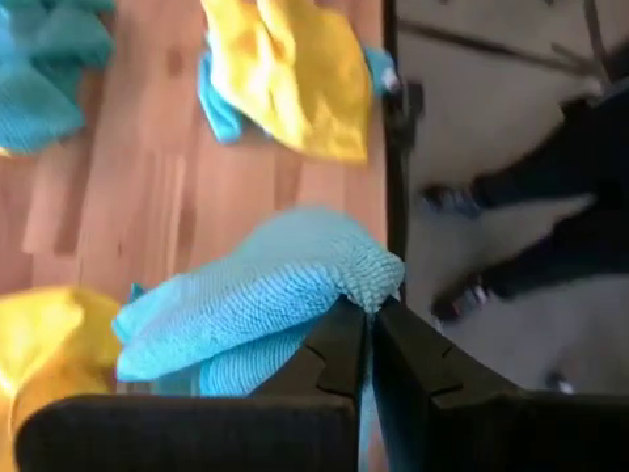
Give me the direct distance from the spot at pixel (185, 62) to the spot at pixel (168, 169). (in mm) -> 129
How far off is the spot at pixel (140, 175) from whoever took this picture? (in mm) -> 434
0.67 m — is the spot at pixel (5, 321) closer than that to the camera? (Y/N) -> Y
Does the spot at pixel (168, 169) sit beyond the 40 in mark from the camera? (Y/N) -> N
